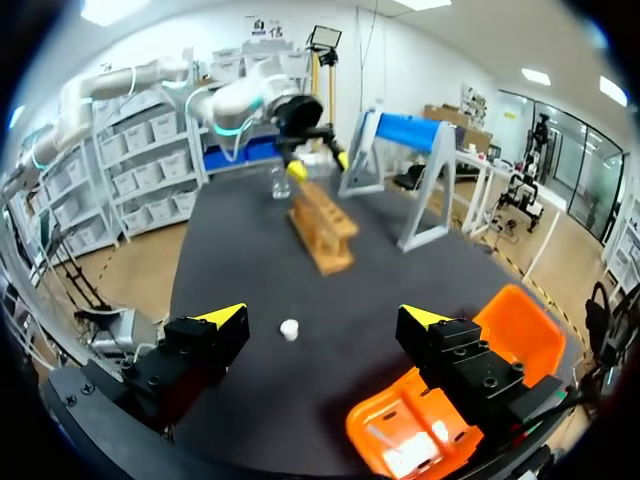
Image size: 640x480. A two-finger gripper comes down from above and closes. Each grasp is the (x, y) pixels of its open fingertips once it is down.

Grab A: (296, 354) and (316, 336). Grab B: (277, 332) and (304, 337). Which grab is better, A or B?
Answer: B

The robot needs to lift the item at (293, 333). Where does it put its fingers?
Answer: [[276, 337], [306, 329]]

